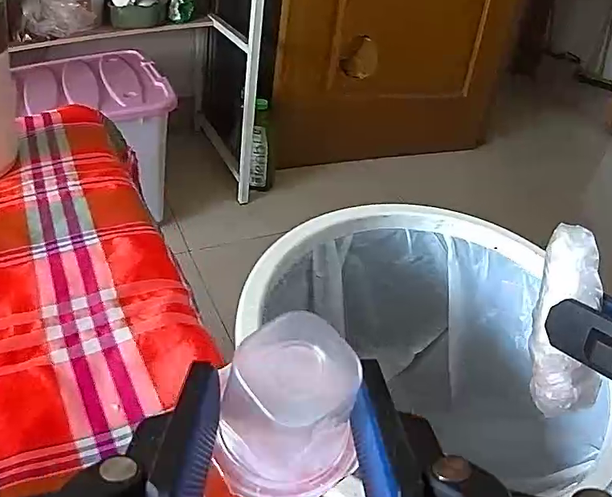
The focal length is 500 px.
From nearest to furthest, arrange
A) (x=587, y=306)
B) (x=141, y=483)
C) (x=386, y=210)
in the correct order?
1. (x=141, y=483)
2. (x=587, y=306)
3. (x=386, y=210)

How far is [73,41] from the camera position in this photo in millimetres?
975

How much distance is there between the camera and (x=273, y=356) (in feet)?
0.317

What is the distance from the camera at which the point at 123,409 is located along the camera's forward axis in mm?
199

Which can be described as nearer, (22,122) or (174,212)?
(22,122)

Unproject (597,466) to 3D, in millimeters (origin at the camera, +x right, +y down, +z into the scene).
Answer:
(144, 106, 195)

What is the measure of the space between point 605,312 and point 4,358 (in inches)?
10.38

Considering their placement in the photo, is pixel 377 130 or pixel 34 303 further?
pixel 377 130

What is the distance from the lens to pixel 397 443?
85 mm

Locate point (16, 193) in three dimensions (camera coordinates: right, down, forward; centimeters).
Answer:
(-20.3, -3.9, 30.4)

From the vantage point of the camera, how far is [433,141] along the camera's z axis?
150.8 centimetres

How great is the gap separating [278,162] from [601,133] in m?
1.779

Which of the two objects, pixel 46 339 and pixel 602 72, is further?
pixel 602 72

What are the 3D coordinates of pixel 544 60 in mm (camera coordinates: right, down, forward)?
(1459, -1133, 2607)

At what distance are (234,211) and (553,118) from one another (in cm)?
174.9

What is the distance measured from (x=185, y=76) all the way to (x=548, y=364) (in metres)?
1.342

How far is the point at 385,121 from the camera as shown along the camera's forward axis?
137.9 centimetres

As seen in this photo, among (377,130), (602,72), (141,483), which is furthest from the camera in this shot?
(602,72)

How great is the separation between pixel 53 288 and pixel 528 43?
9.613ft

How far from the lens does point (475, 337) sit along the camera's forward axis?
36.3 centimetres

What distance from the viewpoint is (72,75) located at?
931mm

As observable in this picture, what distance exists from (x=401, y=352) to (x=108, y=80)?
83.9 centimetres

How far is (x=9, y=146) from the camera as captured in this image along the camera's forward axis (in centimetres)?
31.8
